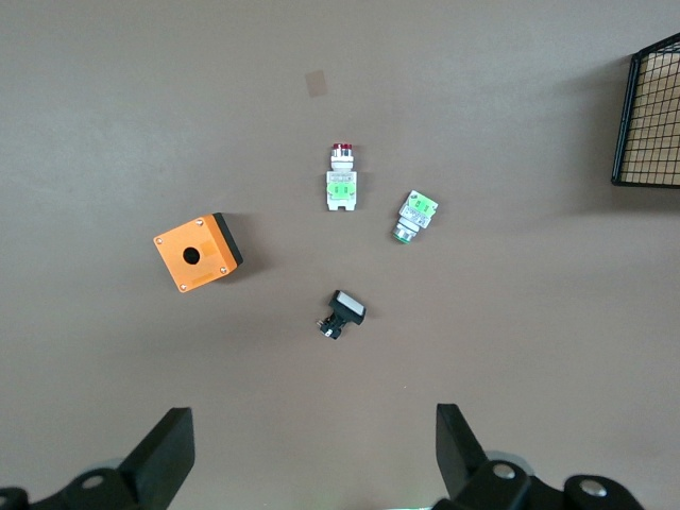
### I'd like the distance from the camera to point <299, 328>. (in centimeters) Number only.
58.9

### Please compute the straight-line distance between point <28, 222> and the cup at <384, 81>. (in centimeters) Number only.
Can't see any cup.

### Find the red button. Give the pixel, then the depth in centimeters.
<340, 184>, 51.4 cm

